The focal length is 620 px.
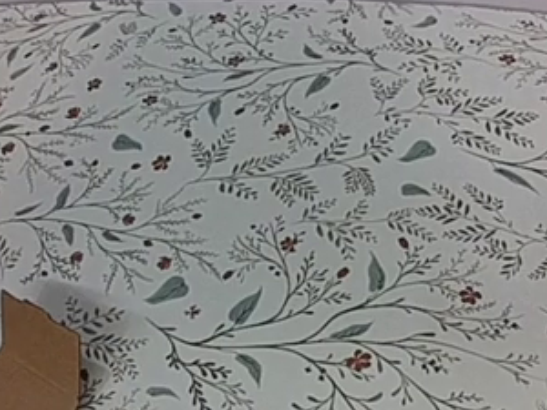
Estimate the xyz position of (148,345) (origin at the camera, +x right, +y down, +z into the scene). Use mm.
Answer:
(-90, 101, 435)

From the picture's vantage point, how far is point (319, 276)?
1.465 feet

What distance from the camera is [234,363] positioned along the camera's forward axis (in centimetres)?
41.8

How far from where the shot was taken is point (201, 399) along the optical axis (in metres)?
0.406

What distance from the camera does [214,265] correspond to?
1.529 feet

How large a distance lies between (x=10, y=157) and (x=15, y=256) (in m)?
0.119

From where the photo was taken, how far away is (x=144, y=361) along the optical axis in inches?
16.86

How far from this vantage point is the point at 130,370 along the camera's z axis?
42.6 centimetres

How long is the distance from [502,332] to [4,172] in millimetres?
458

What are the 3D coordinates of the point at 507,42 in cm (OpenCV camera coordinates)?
(22.4, -15.6, 55.5)

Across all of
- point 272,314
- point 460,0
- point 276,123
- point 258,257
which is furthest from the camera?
point 460,0

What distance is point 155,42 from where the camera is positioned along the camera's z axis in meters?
0.629

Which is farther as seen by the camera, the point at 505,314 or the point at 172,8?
the point at 172,8

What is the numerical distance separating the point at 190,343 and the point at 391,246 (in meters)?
0.161

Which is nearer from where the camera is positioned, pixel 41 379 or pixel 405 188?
pixel 41 379

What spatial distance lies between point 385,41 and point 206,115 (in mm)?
186

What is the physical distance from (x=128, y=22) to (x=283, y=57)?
7.72 inches

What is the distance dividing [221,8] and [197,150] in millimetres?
200

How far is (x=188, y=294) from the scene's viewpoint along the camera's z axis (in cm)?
45.4

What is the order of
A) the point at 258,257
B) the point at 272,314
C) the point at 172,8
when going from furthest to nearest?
1. the point at 172,8
2. the point at 258,257
3. the point at 272,314

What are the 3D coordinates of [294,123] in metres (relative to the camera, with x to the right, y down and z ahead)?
(0.018, -0.071, 0.534)

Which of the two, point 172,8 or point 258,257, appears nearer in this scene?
point 258,257

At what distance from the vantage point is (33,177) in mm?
546
